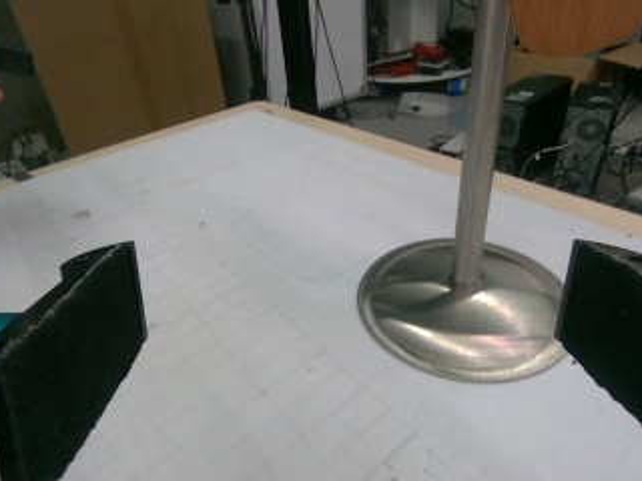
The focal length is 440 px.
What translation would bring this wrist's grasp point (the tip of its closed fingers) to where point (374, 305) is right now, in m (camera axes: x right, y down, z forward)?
(0.034, 0.040, 0.202)

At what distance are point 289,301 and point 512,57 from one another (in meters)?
2.68

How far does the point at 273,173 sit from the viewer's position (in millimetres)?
533

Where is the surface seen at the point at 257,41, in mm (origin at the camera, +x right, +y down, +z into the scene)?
(-225, -709, 1535)

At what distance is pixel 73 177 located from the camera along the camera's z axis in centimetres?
58.6

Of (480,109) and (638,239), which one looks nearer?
(480,109)

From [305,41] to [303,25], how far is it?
0.168 feet

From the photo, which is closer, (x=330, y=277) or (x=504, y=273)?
(x=504, y=273)

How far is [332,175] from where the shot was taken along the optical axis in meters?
0.51

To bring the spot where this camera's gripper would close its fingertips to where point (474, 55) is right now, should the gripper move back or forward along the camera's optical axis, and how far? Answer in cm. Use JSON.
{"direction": "forward", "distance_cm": 11.4}

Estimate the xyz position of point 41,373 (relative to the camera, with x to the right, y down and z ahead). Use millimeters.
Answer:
(-39, 19, 59)

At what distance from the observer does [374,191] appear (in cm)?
46.9

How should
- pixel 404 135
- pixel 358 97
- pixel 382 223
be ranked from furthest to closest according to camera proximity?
pixel 358 97 > pixel 404 135 > pixel 382 223

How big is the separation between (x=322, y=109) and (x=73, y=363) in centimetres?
267.4

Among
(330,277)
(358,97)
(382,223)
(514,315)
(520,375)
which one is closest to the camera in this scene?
(520,375)

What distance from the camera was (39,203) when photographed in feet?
1.72

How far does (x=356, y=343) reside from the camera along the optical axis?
0.29 m

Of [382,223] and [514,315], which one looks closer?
[514,315]

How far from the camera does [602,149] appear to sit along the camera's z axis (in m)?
1.55

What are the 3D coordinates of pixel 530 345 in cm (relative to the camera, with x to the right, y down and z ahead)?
(12.7, 6.4, 26.9)

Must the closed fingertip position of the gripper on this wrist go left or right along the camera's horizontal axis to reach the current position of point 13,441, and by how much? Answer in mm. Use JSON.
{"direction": "left", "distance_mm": 43}

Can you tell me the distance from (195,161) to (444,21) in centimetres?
329.2

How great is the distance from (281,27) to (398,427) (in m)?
1.48

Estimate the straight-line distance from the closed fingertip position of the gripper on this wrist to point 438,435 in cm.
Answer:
16.4

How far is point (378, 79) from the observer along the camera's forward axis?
2.88 metres

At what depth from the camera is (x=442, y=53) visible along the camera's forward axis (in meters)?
2.91

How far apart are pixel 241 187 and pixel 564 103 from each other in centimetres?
167.4
